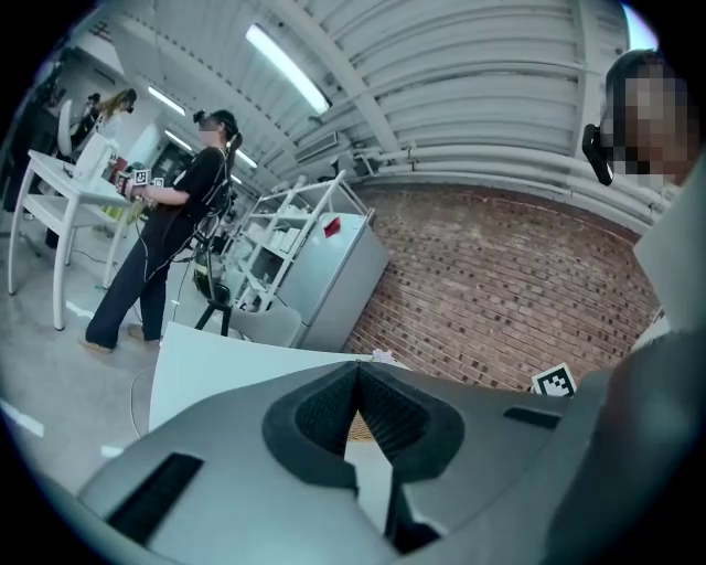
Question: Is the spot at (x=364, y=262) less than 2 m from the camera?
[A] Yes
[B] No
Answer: A

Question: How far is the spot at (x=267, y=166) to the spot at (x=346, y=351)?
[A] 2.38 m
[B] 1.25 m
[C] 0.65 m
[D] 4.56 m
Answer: D

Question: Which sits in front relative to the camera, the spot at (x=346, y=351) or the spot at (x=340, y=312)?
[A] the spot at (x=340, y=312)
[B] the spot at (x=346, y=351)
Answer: A

